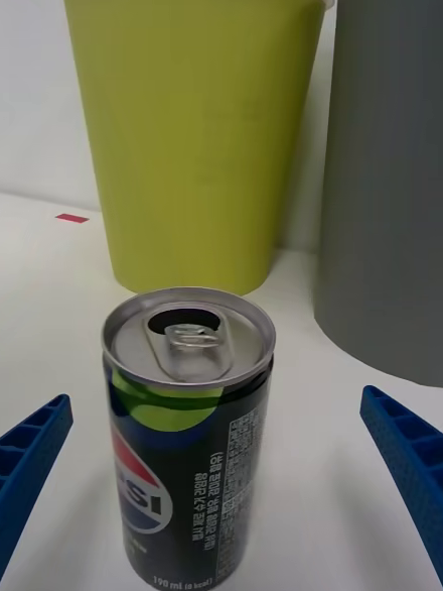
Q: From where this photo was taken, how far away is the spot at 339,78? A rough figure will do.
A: 233mm
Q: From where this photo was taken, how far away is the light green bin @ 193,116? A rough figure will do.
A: 259mm
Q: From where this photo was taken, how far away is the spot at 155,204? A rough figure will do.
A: 298mm
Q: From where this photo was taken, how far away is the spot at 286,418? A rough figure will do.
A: 230mm
